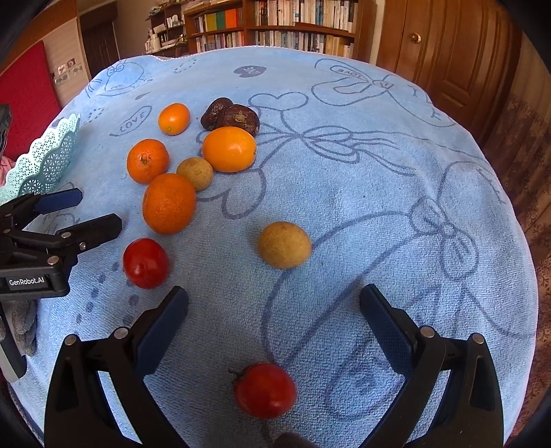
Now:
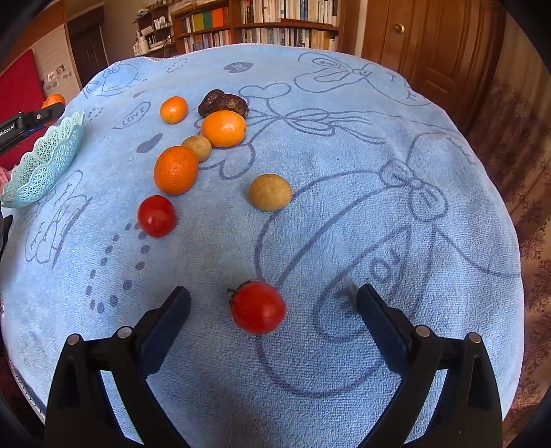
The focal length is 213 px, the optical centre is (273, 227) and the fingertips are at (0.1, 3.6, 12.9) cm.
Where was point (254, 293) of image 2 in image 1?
[260, 378]
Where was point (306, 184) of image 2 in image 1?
[327, 230]
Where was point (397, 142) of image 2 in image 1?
[427, 173]
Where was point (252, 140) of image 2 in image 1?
[263, 164]
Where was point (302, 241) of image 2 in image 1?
[319, 309]
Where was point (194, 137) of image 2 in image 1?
[193, 160]
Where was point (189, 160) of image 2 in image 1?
[183, 195]
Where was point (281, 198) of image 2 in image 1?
[298, 257]
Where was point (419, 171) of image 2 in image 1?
[451, 212]
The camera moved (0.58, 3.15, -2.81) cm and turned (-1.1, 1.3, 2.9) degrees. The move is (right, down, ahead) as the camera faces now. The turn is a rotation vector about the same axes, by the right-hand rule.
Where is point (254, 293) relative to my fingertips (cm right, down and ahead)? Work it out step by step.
Match in image 1: (260, 378)
Lens distortion: too large to triangulate
Depth ≈ 10.0 cm
Right of the camera = (x − centre x) × depth ÷ focal length = (254 − 273) × 10.0 ÷ 213 = -0.9 cm
Down from the camera = (y − centre y) × depth ÷ focal length = (293 − 227) × 10.0 ÷ 213 = 3.1 cm
From the fingertips = (right, down, depth) − fingertips = (-0.9, 3.1, 10.0) − (0.1, 3.6, 12.9) = (-1.0, -0.5, -2.9) cm
Between the fingers? maybe
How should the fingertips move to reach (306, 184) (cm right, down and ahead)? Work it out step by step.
Match in image 1: (327, 230)
Lens distortion: small
With the camera's turn undone = (327, 230) rotated by (1.1, -1.3, -2.9) degrees = (322, 223)
Disparity in y = 223 − 184 = 39 px
Pixels from centre = 223 − 227 = -4 px
Depth = (focal length × move down − pixels from centre × move ahead) ÷ disparity = (213 × 3.15 − (-4) × (-2.81)) ÷ 39 = (670.95 − 11.24) ÷ 39 = 659.71 ÷ 39 = 16.9 cm
Right of the camera = (x − centre x) × depth ÷ focal length = (306 − 273) × 16.9 ÷ 213 = 2.6 cm
Down from the camera = (y − centre y) × depth ÷ focal length = (184 − 227) × 16.9 ÷ 213 = -3.4 cm
From the fingertips = (right, down, depth) − fingertips = (2.6, -3.4, 16.9) − (0.1, 3.6, 12.9) = (2.5, -7.0, 4.0) cm
Between the fingers? no
